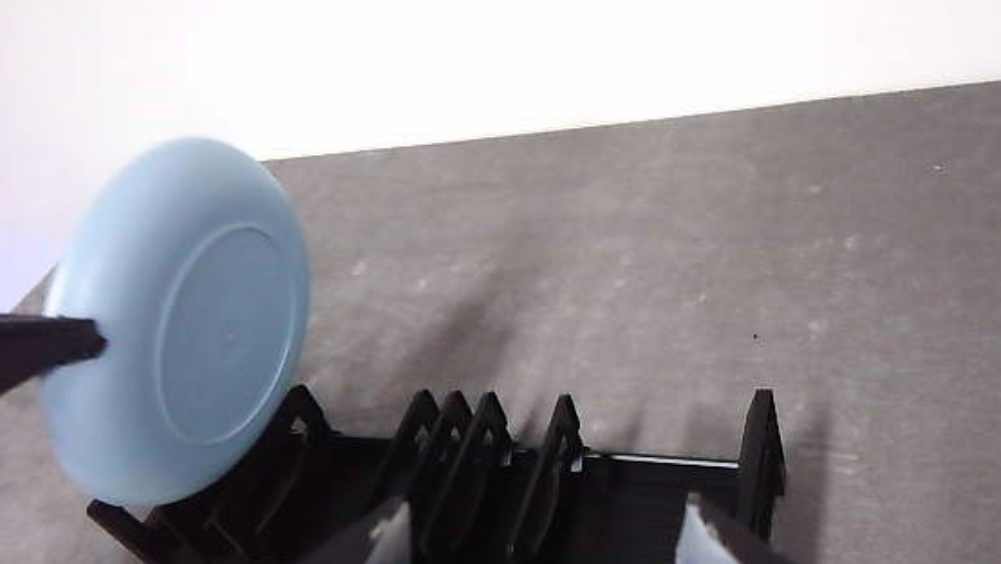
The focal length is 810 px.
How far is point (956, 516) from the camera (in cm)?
42.5
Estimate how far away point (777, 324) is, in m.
0.555
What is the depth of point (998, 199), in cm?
57.5
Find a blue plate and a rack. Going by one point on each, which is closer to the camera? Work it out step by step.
Blue plate: pixel (183, 340), depth ≈ 40.0 cm
Rack: pixel (553, 535), depth ≈ 46.9 cm
Depths: 40.0 < 46.9
Closer to the camera: blue plate
